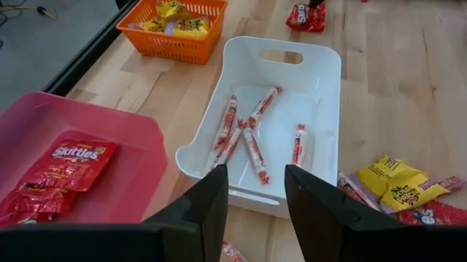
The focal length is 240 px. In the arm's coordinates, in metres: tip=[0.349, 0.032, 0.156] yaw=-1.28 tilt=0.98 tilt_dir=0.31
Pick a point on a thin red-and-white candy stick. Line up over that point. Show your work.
Thin red-and-white candy stick: pixel (274, 90)
Spot straight below the gripper: (251, 245)
Error right in the image ≈ 0.041 m
Error up in the image ≈ 0.196 m
Image right, in the arm's axes = (cos(yaw), sin(yaw)) = (cos(-1.28), sin(-1.28)) = (0.287, -0.958)
Image up, in the arm's axes = (-sin(yaw), cos(yaw)) = (0.958, 0.287)
Move = error right × image right + error up × image up = 0.041 × (0.287, -0.958) + 0.196 × (0.958, 0.287) = (0.200, 0.017) m
New position = tip + move = (0.349, 0.032) + (0.200, 0.017) = (0.549, 0.049) m
Distance to move = √(0.200² + 0.017²) = 0.201 m
Already lined up (within 0.02 m)? 0.201 ≥ 0.02, so no
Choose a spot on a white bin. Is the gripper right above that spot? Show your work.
White bin: pixel (305, 105)
Spot straight below the gripper: (251, 245)
Error right in the image ≈ 0.082 m
Error up in the image ≈ 0.176 m
Image right, in the arm's axes = (cos(yaw), sin(yaw)) = (cos(-1.28), sin(-1.28)) = (0.287, -0.958)
Image up, in the arm's axes = (-sin(yaw), cos(yaw)) = (0.958, 0.287)
Move = error right × image right + error up × image up = 0.082 × (0.287, -0.958) + 0.176 × (0.958, 0.287) = (0.192, -0.028) m
New position = tip + move = (0.349, 0.032) + (0.192, -0.028) = (0.541, 0.004) m
Distance to move = √(0.192² + (-0.028)²) = 0.194 m
Lined up (within 0.02 m)? 0.194 ≥ 0.02, so no
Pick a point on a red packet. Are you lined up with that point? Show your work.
Red packet: pixel (68, 167)
Spot straight below the gripper: (251, 245)
Error right in the image ≈ -0.210 m
Error up in the image ≈ 0.081 m
Image right, in the arm's axes = (cos(yaw), sin(yaw)) = (cos(-1.28), sin(-1.28)) = (0.287, -0.958)
Image up, in the arm's axes = (-sin(yaw), cos(yaw)) = (0.958, 0.287)
Move = error right × image right + error up × image up = -0.210 × (0.287, -0.958) + 0.081 × (0.958, 0.287) = (0.017, 0.224) m
New position = tip + move = (0.349, 0.032) + (0.017, 0.224) = (0.366, 0.256) m
Distance to move = √(0.017² + 0.224²) = 0.225 m
Lined up (within 0.02 m)? 0.225 ≥ 0.02, so no
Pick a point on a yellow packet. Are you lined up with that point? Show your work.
Yellow packet: pixel (412, 190)
Spot straight below the gripper: (251, 245)
Error right in the image ≈ 0.164 m
Error up in the image ≈ 0.043 m
Image right, in the arm's axes = (cos(yaw), sin(yaw)) = (cos(-1.28), sin(-1.28)) = (0.287, -0.958)
Image up, in the arm's axes = (-sin(yaw), cos(yaw)) = (0.958, 0.287)
Move = error right × image right + error up × image up = 0.164 × (0.287, -0.958) + 0.043 × (0.958, 0.287) = (0.088, -0.145) m
New position = tip + move = (0.349, 0.032) + (0.088, -0.145) = (0.437, -0.113) m
Distance to move = √(0.088² + (-0.145)²) = 0.170 m
Lined up (within 0.02 m)? 0.170 ≥ 0.02, so no
